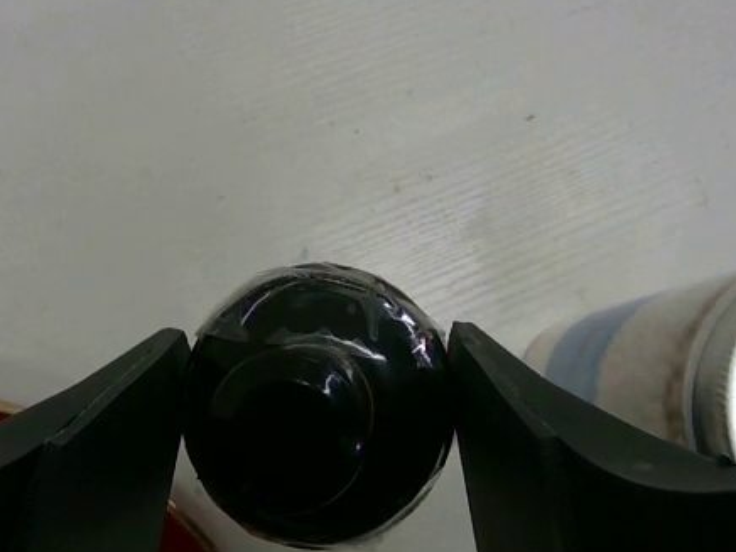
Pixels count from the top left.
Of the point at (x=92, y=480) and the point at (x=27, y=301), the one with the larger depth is the point at (x=27, y=301).
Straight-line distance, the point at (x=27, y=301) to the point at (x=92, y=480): 19.5 centimetres.
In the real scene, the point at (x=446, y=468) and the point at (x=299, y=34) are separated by 18.4 centimetres, point to point.
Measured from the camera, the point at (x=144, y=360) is 12.0 centimetres away.
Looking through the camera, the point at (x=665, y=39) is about 27.5 centimetres away.
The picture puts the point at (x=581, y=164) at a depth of 26.7 centimetres.
